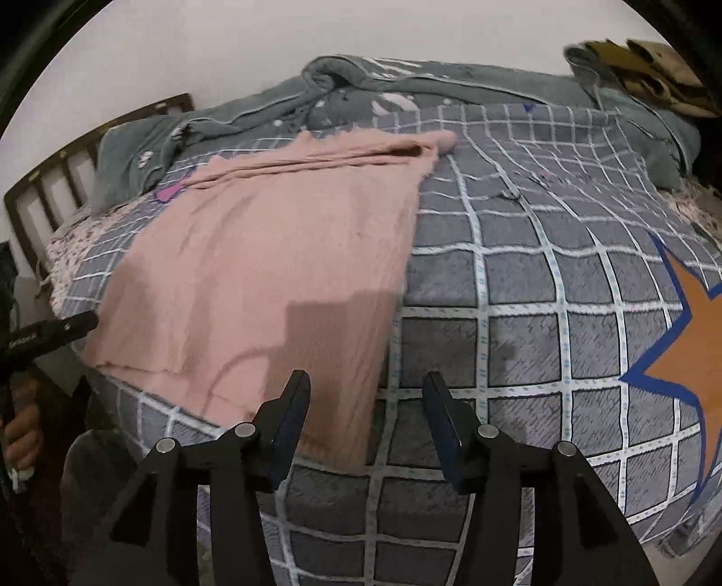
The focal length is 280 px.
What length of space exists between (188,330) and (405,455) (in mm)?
148

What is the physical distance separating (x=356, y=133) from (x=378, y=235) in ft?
1.206

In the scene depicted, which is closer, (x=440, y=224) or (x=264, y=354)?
(x=264, y=354)

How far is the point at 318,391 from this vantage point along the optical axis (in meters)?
0.117

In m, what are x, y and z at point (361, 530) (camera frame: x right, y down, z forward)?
(-0.002, 0.091, 0.087)

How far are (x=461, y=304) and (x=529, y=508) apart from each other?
99mm

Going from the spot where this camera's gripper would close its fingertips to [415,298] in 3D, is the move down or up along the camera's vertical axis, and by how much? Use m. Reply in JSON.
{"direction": "up", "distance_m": 0.041}

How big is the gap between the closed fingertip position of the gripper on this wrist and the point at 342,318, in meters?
0.034

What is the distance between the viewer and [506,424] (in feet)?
0.323

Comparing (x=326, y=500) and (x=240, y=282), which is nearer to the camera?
(x=326, y=500)

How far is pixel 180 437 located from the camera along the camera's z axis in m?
0.120

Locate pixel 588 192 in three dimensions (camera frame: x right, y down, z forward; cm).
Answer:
(21.4, -11.0, 18.6)

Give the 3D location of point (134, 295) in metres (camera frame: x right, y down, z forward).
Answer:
(-0.206, -0.011, 0.184)

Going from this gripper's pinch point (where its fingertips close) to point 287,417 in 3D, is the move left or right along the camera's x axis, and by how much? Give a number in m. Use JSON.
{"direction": "left", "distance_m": 0.026}

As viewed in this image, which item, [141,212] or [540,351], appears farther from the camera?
[141,212]

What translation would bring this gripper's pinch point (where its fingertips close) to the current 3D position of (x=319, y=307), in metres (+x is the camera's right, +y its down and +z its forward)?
(-0.024, -0.037, 0.009)

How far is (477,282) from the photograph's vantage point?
13.1cm

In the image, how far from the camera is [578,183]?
0.709 ft

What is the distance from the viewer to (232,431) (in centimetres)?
7.2

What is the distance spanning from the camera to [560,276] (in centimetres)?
12.0

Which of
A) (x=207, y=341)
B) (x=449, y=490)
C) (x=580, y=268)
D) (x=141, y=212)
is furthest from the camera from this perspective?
(x=141, y=212)

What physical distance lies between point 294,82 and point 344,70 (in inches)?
6.35

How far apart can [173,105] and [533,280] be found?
1.460 meters

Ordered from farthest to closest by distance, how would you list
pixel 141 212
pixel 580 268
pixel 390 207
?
pixel 141 212
pixel 390 207
pixel 580 268

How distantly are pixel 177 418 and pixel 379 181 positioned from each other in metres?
0.225

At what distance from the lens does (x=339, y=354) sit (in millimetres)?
123

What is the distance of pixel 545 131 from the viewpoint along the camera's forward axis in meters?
0.341
